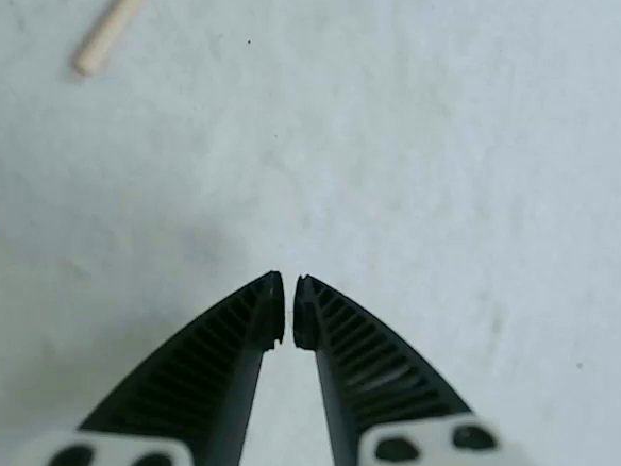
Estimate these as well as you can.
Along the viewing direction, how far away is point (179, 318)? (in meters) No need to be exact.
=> 0.18 m.
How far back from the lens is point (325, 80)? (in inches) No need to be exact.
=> 8 in.
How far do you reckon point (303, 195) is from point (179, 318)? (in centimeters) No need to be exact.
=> 7 cm.
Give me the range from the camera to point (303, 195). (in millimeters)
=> 199 mm.
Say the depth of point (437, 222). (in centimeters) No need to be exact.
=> 22 cm.
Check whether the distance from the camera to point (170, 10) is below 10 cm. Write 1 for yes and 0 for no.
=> 0
